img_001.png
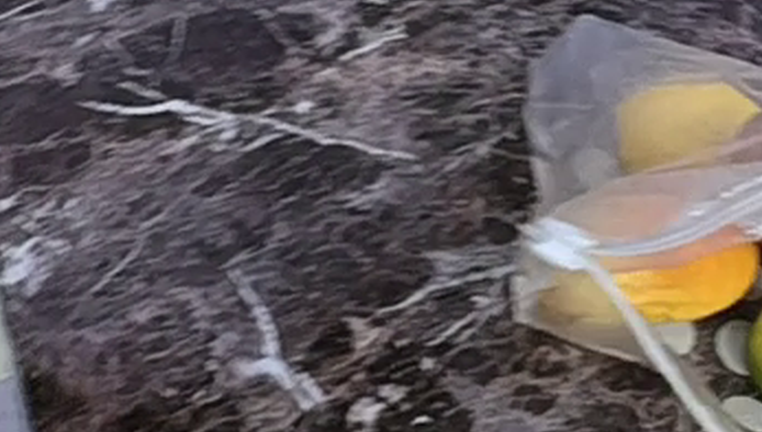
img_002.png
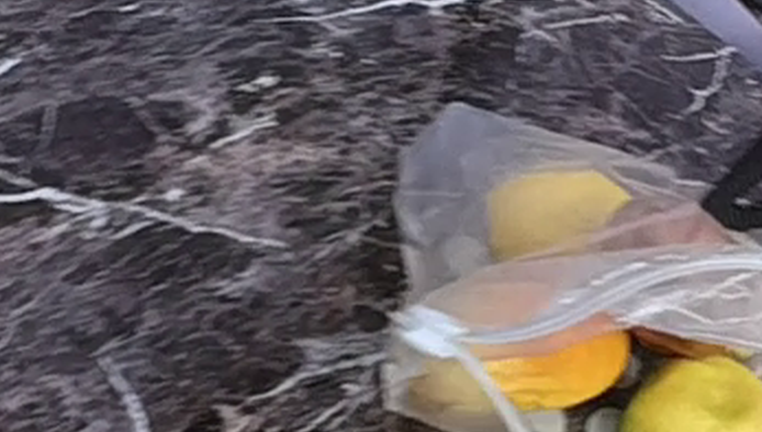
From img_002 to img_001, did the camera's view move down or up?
down

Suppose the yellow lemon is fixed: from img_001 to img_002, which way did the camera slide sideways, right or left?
right

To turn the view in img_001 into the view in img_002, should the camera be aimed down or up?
up

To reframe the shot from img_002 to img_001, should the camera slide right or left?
left

